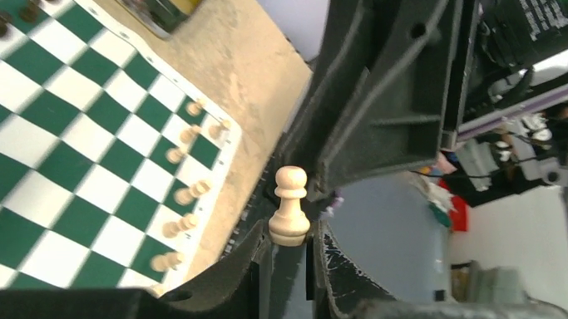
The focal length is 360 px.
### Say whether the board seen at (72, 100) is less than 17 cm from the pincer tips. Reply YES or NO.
NO.

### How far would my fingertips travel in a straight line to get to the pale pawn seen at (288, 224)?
0.9 in away.

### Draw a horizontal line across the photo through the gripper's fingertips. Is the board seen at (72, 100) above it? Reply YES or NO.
YES.

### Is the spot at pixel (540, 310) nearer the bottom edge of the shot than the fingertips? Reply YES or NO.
YES.

